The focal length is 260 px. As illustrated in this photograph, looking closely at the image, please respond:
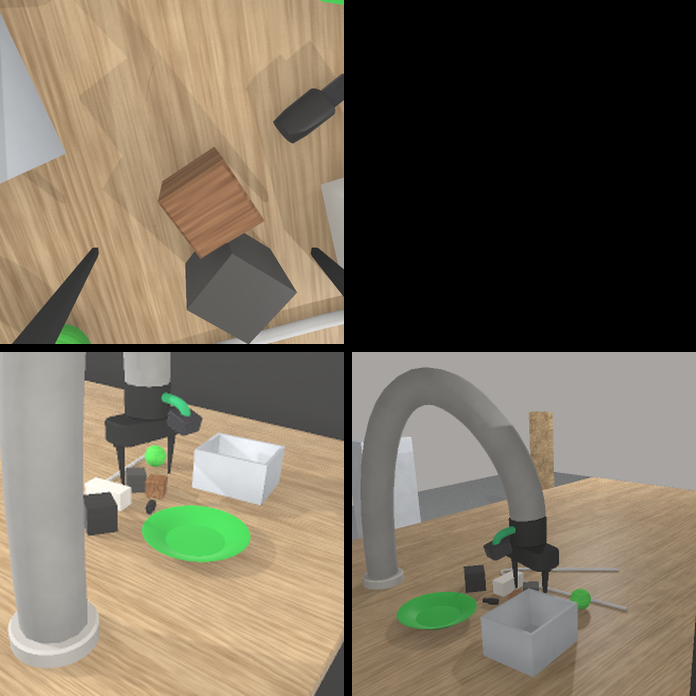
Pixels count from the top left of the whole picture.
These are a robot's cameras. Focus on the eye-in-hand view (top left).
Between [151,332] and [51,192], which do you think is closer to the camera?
[51,192]

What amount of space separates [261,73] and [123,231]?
0.100 meters

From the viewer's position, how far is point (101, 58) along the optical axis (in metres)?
0.113

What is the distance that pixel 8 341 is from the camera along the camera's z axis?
0.156 m

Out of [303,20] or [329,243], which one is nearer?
[303,20]

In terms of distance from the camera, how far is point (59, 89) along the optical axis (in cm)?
11.7

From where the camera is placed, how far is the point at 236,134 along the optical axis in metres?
0.120

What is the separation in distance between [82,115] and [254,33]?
8.3cm

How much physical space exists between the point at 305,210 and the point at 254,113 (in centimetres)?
5.5

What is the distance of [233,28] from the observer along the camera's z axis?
0.108m

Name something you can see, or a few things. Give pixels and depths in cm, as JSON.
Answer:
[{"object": "plug", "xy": [310, 111], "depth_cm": 10.4}, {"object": "cube", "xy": [207, 203], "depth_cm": 9.8}]

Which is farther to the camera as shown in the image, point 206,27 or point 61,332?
point 61,332

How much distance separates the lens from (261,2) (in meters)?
0.106

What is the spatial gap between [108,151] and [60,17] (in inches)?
2.36

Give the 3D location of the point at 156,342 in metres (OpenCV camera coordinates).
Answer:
(-0.009, 0.101, 0.153)

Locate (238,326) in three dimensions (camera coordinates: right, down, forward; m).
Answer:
(0.028, 0.065, 0.109)

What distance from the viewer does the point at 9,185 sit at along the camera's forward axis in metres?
0.130

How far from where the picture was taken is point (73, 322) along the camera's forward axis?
15.1 centimetres
